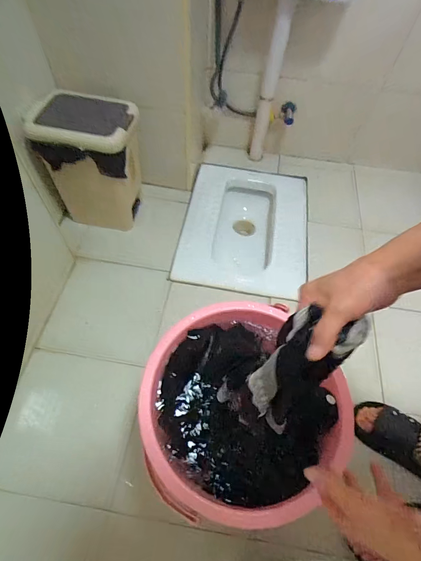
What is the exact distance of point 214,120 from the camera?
1.186 metres

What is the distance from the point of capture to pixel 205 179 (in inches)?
46.92

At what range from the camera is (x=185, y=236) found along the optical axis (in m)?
1.076

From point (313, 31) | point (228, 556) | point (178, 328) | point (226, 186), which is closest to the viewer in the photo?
point (178, 328)

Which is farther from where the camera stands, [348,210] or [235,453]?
[348,210]

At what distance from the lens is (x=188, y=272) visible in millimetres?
990

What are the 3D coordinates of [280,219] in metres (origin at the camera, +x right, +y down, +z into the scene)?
(0.291, -0.255, 1.313)

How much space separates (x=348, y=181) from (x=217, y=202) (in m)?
0.555

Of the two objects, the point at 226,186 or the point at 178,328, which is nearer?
the point at 178,328

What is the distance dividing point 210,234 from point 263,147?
0.504 metres

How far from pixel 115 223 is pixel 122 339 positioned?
0.426 metres

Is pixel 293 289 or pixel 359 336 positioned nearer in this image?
pixel 359 336

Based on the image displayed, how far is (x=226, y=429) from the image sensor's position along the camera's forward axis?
1.615 ft

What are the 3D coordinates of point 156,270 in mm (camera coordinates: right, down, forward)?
(-169, -31, 983)

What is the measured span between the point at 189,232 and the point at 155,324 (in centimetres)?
36.3

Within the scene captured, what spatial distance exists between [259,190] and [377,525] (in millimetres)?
1152

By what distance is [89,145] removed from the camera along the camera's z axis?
30.91 inches

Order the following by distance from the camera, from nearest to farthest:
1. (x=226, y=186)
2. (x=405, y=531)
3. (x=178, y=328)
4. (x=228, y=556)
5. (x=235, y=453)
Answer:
(x=405, y=531) < (x=235, y=453) < (x=178, y=328) < (x=228, y=556) < (x=226, y=186)

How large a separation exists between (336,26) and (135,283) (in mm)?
968

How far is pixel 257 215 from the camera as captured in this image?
1.297 meters

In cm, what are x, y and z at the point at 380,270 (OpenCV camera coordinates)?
(14.9, -0.9, 27.7)

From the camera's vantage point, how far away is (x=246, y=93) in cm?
117.8

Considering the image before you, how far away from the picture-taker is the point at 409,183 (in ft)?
4.128
